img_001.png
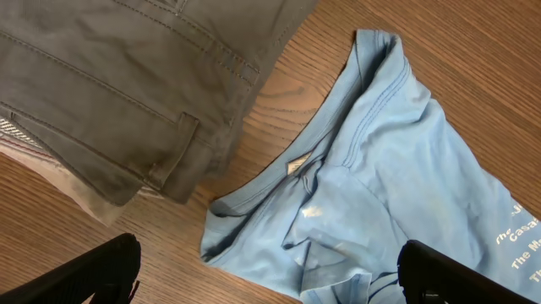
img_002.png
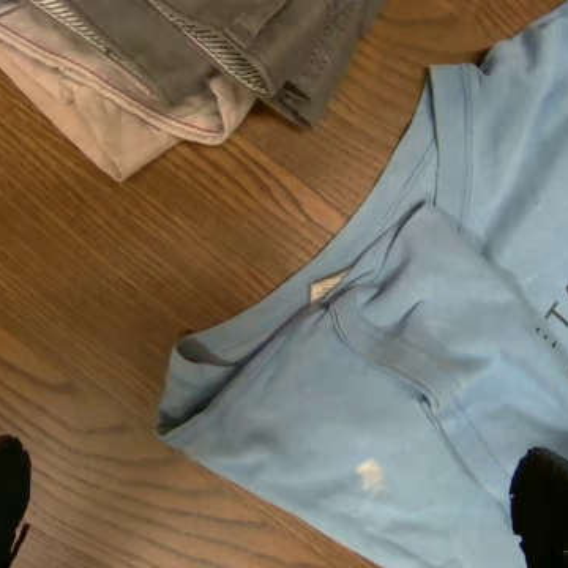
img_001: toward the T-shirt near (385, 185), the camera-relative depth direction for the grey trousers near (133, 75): farther
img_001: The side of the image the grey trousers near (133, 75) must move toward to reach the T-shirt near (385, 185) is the right.
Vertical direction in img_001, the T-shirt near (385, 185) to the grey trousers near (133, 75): up.
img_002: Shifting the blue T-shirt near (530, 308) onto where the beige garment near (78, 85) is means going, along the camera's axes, 236 mm to the left, 110 mm up and 29 mm back.
